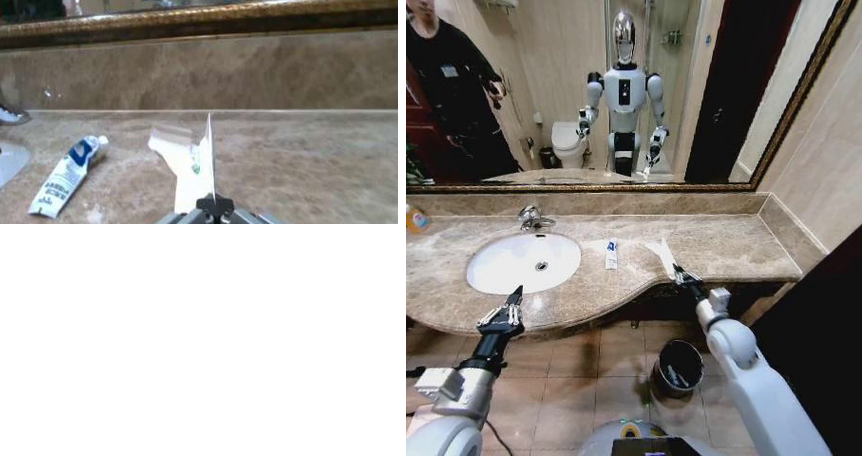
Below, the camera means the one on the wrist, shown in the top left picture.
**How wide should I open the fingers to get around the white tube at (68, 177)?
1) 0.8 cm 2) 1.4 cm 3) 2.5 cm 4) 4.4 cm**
4) 4.4 cm

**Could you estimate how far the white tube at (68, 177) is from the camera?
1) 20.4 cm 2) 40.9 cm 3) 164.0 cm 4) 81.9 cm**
2) 40.9 cm

